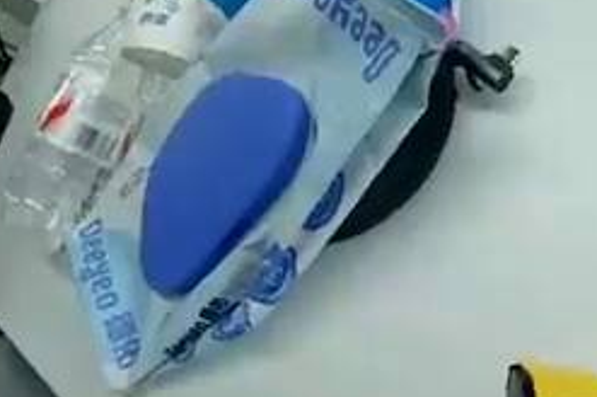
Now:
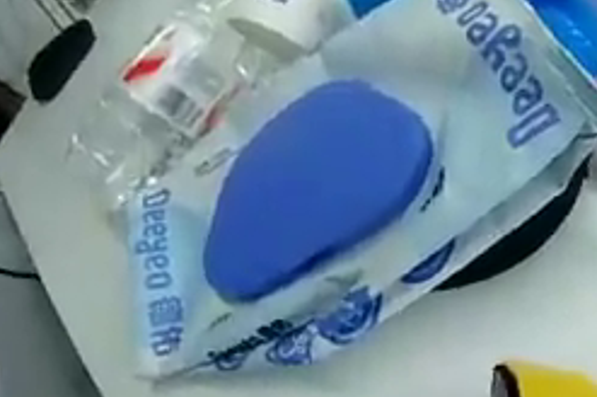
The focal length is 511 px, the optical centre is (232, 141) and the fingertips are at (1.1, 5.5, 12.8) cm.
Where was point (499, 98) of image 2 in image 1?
[351, 47]
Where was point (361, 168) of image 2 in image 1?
[252, 143]
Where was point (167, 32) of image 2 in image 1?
[71, 78]
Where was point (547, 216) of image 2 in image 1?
[421, 138]
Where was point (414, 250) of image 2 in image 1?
[307, 196]
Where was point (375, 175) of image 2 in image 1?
[265, 145]
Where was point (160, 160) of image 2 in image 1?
[89, 195]
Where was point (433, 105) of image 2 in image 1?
[302, 72]
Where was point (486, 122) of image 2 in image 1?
[344, 71]
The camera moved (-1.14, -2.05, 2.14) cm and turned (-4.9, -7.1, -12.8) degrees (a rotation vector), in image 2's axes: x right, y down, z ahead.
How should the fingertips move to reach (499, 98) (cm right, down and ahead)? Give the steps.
Match in image 1: (351, 47)
Lens distortion: large, but it mostly cancels out here
With the camera's turn undone = (351, 47) rotated by (4.9, 7.1, 12.8) degrees = (447, 34)
Shift in y = 34 - 98 = -64 px
Pixels from centre = 34 - 141 = -107 px
Depth = (focal length * move down - pixels from centre * move ahead) / shift = (511 * (-2.05) - (-107) * 2.14) / (-64) = (-1047.55 - (-228.98)) / (-64) = -818.57 / (-64) = 12.8 cm
Right of the camera ≈ 7.4 cm
Down from the camera ≈ -1.2 cm
Offset = (right, down, depth) - fingertips = (7.4, -1.2, 12.8) - (1.1, 5.5, 12.8) = (6.3, -6.7, 0.0) cm
Between the fingers? no
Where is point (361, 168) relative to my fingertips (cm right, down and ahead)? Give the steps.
Match in image 1: (252, 143)
Lens distortion: small
With the camera's turn undone = (252, 143) rotated by (4.9, 7.1, 12.8) degrees = (320, 111)
Shift in y = 111 - 168 = -57 px
Pixels from centre = 111 - 141 = -30 px
Depth = (focal length * move down - pixels from centre * move ahead) / shift = (511 * (-2.05) - (-30) * 2.14) / (-57) = (-1047.55 - (-64.2)) / (-57) = -983.35 / (-57) = 17.3 cm
Right of the camera = (x - centre x) * depth / focal length = (361 - 232) * 17.3 / 511 = 4.4 cm
Down from the camera = (y - centre y) * depth / focal length = (168 - 141) * 17.3 / 511 = 0.9 cm
Offset = (right, down, depth) - fingertips = (4.4, 0.9, 17.3) - (1.1, 5.5, 12.8) = (3.3, -4.6, 4.5) cm
Between the fingers? no
